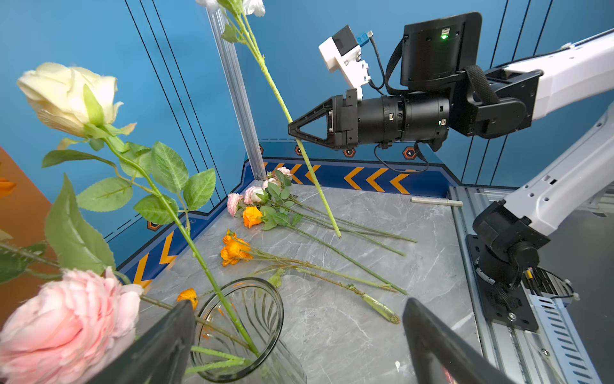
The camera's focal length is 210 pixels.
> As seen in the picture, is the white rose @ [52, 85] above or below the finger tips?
above
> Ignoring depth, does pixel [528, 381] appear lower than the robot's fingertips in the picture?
yes
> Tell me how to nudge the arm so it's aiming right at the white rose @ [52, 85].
22.1 cm to the left, 7.8 cm up
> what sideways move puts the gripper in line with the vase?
5.2 cm to the left
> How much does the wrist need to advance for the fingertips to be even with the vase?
about 11.8 cm
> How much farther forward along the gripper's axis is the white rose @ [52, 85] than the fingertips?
about 15.3 cm
